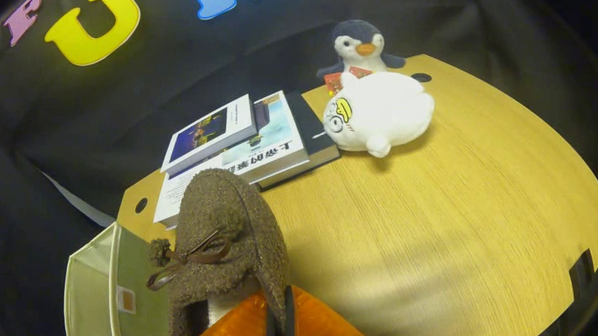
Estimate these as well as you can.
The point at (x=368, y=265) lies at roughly 11.1 inches from the camera.
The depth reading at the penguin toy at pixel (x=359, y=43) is 14.8 inches.
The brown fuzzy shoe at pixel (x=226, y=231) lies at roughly 5.3 inches from the camera.
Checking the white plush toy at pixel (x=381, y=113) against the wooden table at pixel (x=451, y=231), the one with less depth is the wooden table.
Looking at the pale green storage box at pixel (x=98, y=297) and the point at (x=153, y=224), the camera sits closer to the pale green storage box at pixel (x=98, y=297).
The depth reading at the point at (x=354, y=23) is 14.3 inches.
